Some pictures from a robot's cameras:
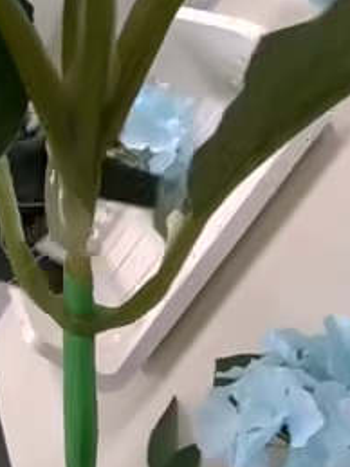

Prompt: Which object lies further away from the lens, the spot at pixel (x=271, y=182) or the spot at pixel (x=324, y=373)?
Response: spot at pixel (x=271, y=182)

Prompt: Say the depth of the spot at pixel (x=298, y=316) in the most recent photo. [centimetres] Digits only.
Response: 59.4

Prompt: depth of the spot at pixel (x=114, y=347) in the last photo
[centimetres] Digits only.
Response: 74.9

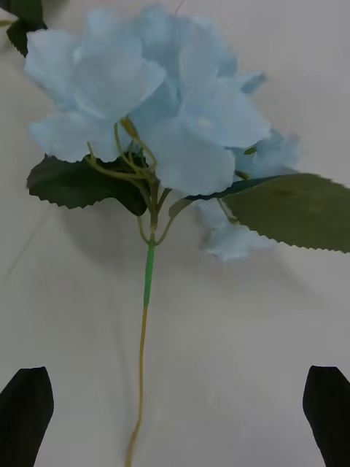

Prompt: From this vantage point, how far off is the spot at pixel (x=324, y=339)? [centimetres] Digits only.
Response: 20.9

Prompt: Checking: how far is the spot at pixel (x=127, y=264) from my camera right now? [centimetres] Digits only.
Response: 23.1

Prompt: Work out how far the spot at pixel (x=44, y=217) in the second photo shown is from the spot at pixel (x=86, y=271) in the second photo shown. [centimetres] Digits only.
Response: 5.8

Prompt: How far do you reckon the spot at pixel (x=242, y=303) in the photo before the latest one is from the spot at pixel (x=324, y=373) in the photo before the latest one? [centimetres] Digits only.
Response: 21.4

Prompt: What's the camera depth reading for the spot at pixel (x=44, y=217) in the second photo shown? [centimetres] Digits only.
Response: 24.1

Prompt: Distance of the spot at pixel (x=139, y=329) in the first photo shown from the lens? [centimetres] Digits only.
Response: 68.5

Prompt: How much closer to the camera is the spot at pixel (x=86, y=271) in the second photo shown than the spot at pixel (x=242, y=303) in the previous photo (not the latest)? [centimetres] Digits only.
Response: 41.7

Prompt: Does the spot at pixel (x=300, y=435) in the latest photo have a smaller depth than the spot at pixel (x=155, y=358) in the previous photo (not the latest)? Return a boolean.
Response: True

